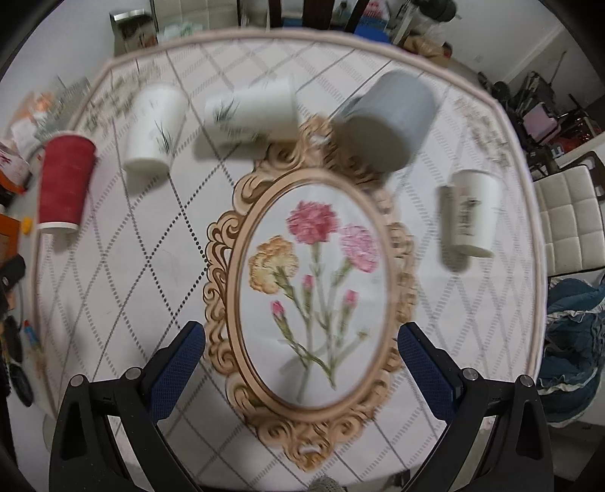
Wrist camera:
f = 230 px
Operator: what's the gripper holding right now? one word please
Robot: nothing
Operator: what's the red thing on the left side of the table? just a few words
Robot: a red cup
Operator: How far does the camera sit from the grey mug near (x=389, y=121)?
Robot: Approximately 18.0 centimeters.
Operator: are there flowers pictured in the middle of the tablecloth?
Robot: yes, there are
